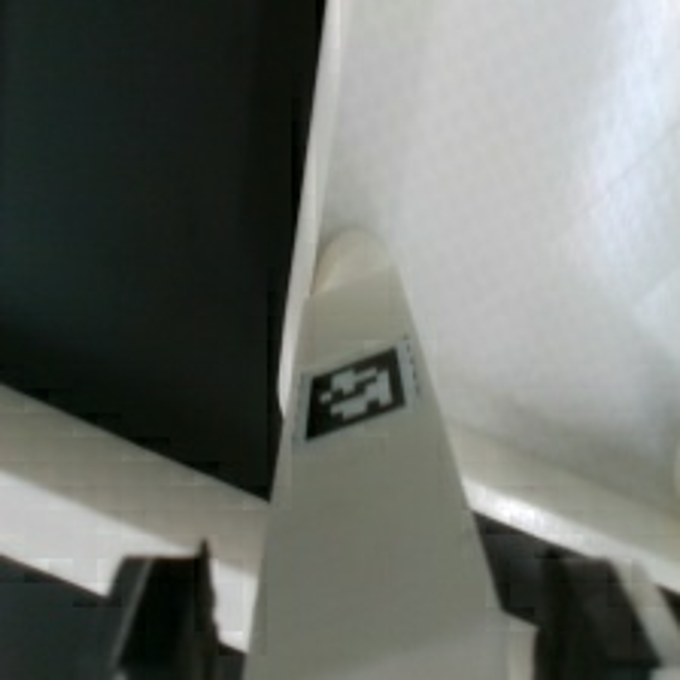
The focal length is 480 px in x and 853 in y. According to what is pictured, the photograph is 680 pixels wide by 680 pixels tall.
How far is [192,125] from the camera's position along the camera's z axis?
17.6 centimetres

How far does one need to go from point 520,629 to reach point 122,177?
0.663 ft

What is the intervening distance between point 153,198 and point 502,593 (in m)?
0.180

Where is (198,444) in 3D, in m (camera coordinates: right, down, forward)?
(-0.062, 0.026, 0.203)

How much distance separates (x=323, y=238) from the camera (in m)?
0.185

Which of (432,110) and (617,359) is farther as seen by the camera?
(617,359)

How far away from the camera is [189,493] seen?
19.8 cm

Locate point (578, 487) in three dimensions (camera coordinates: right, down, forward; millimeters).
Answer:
(101, 37, 209)

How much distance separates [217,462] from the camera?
0.205 meters

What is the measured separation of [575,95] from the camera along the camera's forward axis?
0.178 metres

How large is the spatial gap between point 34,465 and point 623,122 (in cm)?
23.3

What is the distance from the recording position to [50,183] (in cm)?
17.8

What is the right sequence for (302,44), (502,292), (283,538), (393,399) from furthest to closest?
(502,292) → (302,44) → (393,399) → (283,538)

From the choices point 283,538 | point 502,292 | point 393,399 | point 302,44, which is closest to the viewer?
point 283,538

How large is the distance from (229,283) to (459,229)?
0.091m

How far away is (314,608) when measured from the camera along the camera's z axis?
2.55 inches

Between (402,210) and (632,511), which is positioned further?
(632,511)

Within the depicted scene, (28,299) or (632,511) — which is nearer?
(28,299)

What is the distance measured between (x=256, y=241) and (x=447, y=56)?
8.1cm

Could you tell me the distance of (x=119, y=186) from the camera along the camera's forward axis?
17.9 centimetres

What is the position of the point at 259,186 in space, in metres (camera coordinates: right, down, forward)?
(-0.032, -0.031, 0.181)

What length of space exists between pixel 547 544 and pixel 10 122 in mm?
239

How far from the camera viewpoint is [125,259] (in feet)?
0.607
